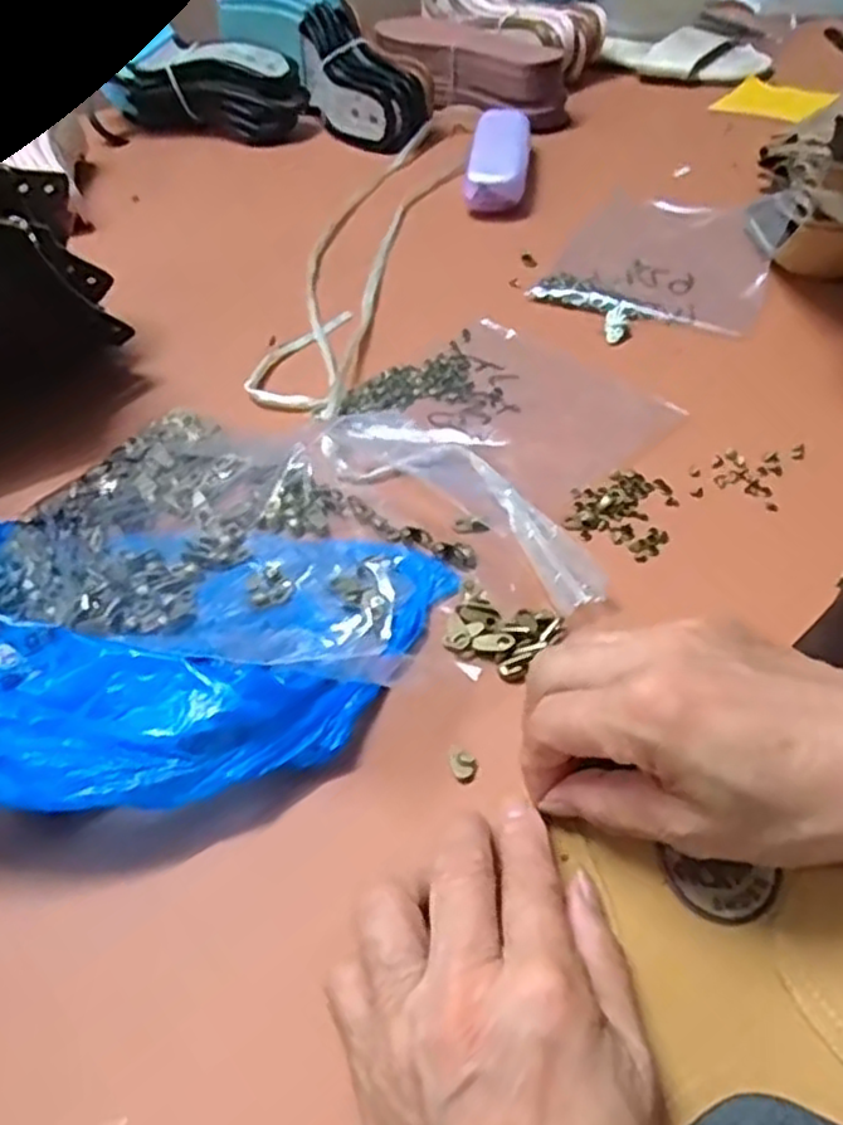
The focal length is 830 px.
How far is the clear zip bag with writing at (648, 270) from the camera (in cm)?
56.2
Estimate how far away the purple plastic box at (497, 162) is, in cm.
66.2
